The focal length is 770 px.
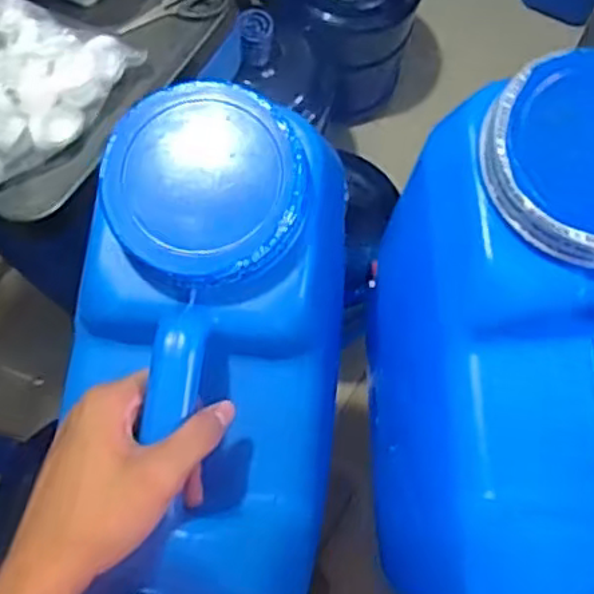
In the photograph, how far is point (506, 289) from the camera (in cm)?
42.7

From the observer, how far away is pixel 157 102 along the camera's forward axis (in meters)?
0.44

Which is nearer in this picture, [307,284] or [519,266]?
[519,266]

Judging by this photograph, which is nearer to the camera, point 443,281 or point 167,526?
point 167,526

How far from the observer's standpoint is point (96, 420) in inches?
15.90

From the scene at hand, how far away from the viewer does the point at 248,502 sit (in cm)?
47.2

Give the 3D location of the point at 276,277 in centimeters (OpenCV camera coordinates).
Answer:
(-1.2, -1.2, 45.8)

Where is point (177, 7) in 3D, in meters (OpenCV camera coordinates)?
(-0.115, -0.277, 0.706)

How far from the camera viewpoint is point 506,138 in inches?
15.80

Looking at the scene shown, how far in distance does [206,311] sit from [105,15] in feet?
1.32

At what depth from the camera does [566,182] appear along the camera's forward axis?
400mm

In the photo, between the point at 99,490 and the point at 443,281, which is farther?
the point at 443,281

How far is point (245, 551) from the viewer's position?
42.9cm

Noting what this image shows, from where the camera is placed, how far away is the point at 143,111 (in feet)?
1.45

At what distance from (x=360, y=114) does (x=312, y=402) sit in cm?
110.2

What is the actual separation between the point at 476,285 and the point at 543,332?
0.04 metres

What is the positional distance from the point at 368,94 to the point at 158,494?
1.19 m

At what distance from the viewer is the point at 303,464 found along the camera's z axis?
48.2cm

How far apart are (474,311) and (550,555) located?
129 mm

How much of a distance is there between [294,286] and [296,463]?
0.11m

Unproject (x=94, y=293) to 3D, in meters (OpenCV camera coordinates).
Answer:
(-0.125, -0.003, 0.478)
